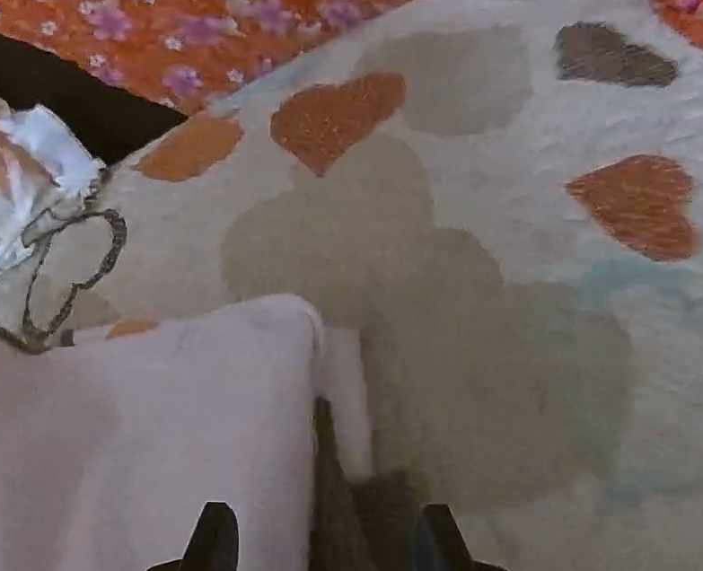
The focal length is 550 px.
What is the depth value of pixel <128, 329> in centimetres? 27.4 cm
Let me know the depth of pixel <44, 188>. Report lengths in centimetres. 40.0 cm
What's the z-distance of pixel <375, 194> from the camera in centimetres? 27.0 cm
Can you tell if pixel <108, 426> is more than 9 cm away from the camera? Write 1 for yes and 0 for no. 1
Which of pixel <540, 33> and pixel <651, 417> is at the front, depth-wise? pixel <651, 417>
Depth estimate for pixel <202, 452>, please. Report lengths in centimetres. 19.3 cm
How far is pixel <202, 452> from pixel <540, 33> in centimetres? 30.6 cm
